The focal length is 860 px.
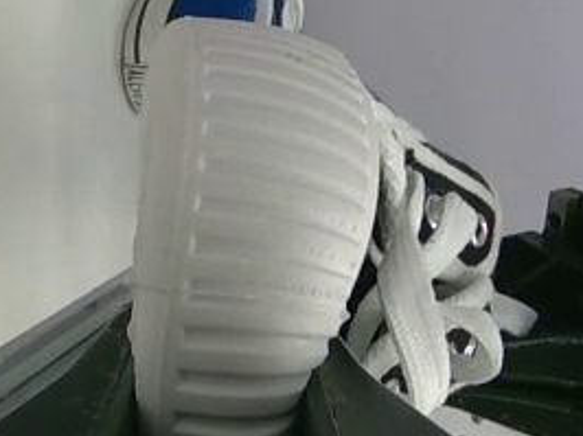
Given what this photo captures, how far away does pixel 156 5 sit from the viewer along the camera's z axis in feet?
1.508

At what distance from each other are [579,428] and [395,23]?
0.509m

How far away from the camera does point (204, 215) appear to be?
99 mm

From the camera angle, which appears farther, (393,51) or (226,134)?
(393,51)

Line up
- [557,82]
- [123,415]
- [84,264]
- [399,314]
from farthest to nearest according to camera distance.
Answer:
[557,82] → [84,264] → [399,314] → [123,415]

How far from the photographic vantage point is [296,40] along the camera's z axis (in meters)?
0.116

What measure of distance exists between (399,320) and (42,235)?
26.6 centimetres

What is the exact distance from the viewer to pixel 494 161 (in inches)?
28.93

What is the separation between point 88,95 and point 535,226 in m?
0.441

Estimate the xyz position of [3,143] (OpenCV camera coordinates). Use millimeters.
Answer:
(-121, -31, 350)

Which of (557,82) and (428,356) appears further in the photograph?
(557,82)

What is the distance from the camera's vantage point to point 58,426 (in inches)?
3.43

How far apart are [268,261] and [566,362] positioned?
0.188 metres

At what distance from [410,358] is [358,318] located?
0.012 meters

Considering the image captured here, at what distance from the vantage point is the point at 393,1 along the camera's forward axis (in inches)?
28.43

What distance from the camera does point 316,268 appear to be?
0.104 metres

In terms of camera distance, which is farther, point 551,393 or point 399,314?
point 551,393

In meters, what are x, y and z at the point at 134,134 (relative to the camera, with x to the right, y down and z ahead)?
(-0.089, -0.047, 0.481)

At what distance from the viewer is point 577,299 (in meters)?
0.290

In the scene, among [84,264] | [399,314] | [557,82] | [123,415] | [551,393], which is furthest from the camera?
[557,82]

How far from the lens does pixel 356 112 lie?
0.113 m

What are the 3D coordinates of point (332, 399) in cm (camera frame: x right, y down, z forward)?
(0.4, 2.0, 9.7)

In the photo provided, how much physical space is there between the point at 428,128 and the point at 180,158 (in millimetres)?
657
